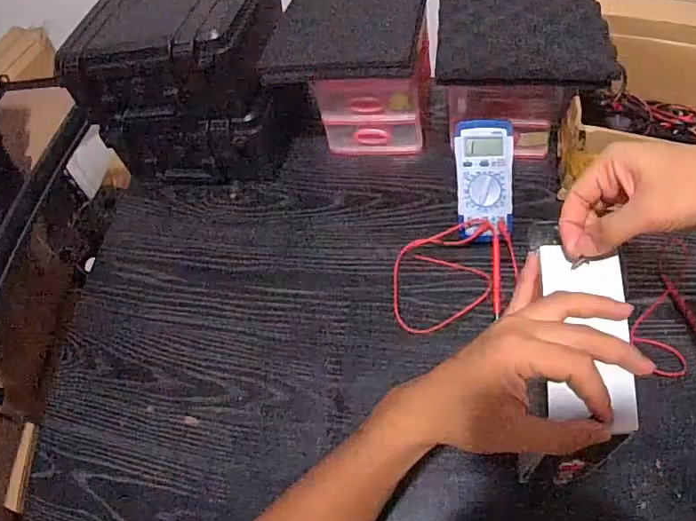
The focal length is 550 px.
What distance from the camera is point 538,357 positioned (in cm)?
30.4

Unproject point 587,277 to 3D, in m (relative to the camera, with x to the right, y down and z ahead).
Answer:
(0.168, 0.014, 0.361)

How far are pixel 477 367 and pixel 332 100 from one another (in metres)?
0.464

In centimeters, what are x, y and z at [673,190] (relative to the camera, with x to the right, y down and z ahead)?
(20.7, -4.3, 30.3)

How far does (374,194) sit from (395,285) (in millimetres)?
144

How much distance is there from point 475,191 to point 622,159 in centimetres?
27.3

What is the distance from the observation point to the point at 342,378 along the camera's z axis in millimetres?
577

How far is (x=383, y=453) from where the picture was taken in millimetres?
346

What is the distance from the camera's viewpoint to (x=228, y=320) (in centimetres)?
64.2

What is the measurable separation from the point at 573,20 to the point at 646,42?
0.504ft

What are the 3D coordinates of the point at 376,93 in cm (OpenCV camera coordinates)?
(3.1, -20.8, 66.1)

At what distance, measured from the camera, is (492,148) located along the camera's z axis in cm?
59.2

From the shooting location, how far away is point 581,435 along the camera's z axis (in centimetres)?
30.4

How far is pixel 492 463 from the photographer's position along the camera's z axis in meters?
0.481

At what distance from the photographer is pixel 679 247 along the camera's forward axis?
55.8 centimetres

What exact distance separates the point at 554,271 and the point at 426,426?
5.64 inches

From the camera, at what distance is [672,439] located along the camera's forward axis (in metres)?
0.460
